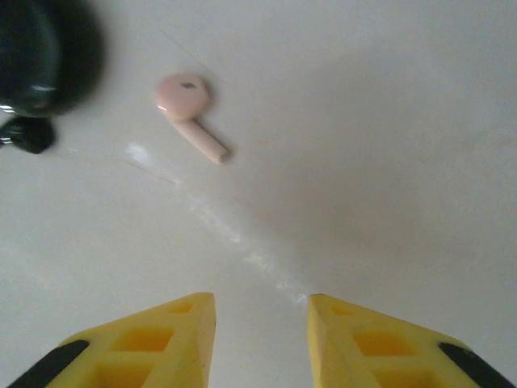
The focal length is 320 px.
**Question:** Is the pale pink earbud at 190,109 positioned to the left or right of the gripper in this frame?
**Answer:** left

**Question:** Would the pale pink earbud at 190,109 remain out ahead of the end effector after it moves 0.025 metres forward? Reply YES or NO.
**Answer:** YES

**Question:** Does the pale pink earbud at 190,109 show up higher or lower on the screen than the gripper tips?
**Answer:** higher

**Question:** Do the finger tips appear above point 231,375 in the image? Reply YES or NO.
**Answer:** YES

